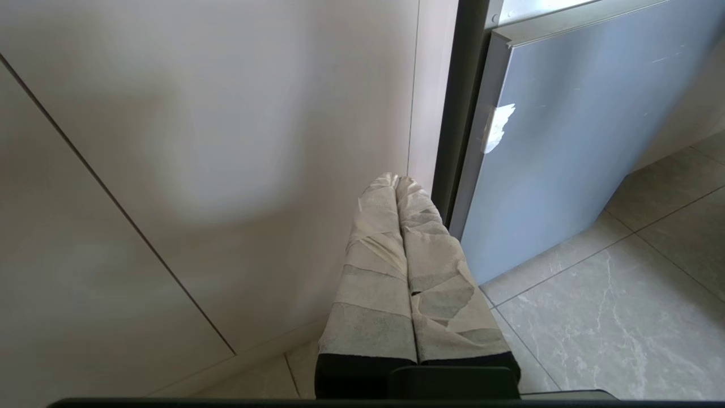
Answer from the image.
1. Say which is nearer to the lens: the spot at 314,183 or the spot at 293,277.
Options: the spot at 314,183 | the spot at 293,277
the spot at 314,183
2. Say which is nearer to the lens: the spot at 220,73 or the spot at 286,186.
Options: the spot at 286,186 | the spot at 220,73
the spot at 220,73
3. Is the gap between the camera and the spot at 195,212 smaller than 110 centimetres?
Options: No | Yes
Yes
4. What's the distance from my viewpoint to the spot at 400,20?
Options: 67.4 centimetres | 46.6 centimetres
46.6 centimetres
